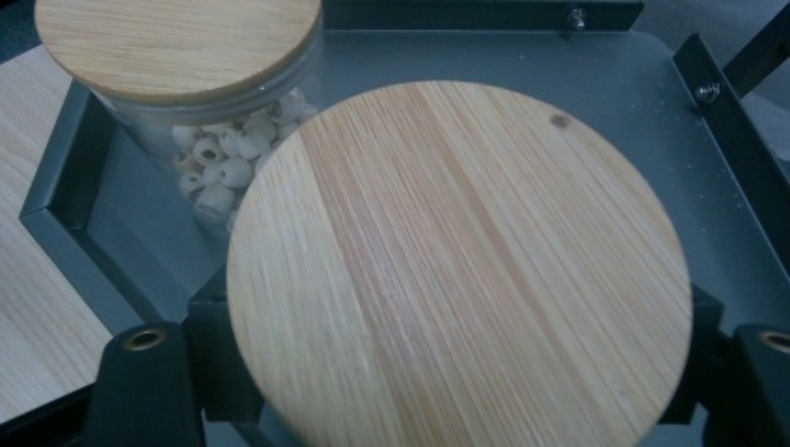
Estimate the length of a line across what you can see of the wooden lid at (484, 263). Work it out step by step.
Physical size ≈ 7.4 cm
Edge pixels: (230, 263), (684, 263)
Apparent size = 684 - 230 = 454 px
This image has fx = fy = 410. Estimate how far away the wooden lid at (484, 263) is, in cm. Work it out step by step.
Depth = focal length · physical size / apparent size = 410 · 7.4 / 454 = 6.7 cm
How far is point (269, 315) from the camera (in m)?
0.062
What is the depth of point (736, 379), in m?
0.065
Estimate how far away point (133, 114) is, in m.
0.092
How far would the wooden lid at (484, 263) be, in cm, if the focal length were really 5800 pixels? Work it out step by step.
Depth = focal length · physical size / apparent size = 5800 · 7.4 / 454 = 94.5 cm
